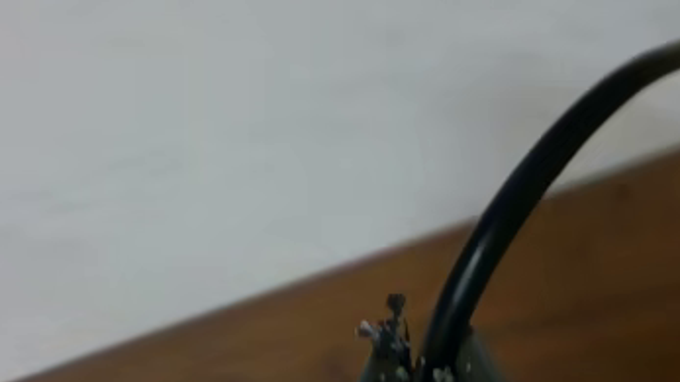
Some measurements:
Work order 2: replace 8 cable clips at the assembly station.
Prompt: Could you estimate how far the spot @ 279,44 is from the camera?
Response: Approx. 358 mm.

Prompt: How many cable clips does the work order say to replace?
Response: 8 cable clips

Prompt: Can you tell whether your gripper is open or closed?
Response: No, it isn't clear

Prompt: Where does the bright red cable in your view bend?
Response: The cable-like thing that bends up toward the right is black, not bright red.

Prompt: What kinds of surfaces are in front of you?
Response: A plain whitish surface and a brown, wood-like one

